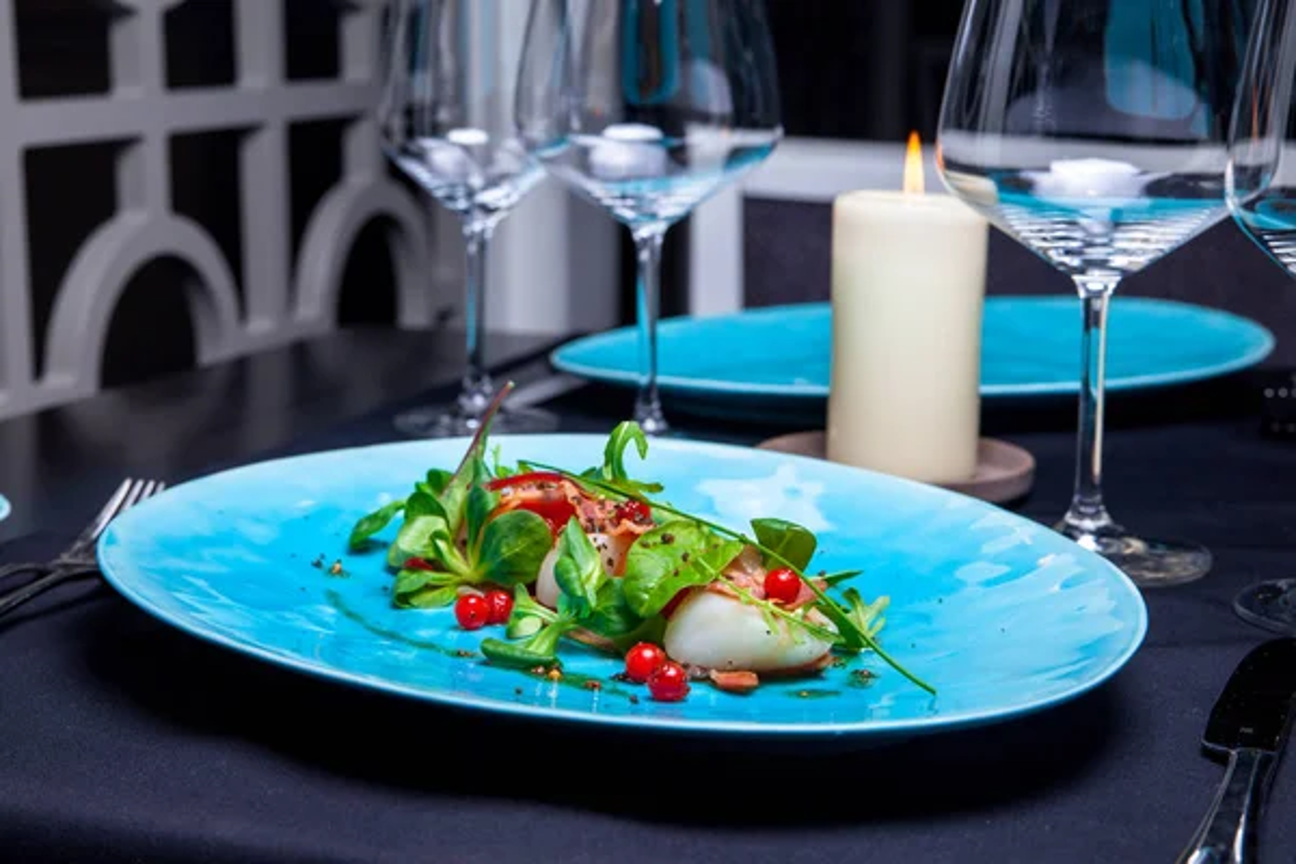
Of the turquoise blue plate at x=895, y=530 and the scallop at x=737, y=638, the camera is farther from the turquoise blue plate.
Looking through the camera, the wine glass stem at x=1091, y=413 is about 0.970 m away.
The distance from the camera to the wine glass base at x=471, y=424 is 1.180 m.
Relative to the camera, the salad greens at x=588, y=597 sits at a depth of 0.795 m.
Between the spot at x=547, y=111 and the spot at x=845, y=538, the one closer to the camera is the spot at x=845, y=538.
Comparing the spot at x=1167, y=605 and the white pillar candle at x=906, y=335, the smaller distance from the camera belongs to the spot at x=1167, y=605.
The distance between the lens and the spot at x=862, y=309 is 1.053 m.
